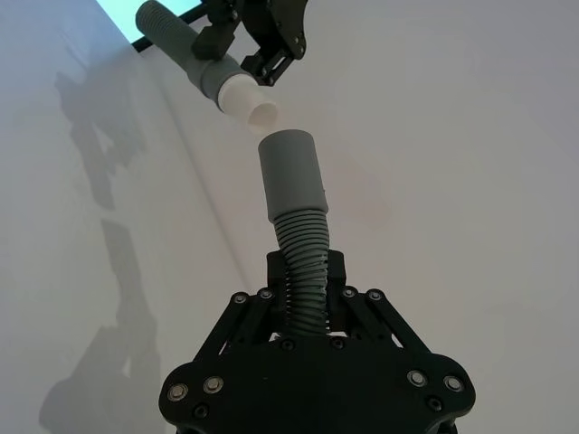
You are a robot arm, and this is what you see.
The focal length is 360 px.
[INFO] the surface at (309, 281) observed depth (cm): 15.7
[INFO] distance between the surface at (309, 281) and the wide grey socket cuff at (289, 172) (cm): 5.3
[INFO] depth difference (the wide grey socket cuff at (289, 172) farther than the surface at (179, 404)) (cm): 7.2
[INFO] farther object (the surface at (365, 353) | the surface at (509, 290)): surface at (509, 290)
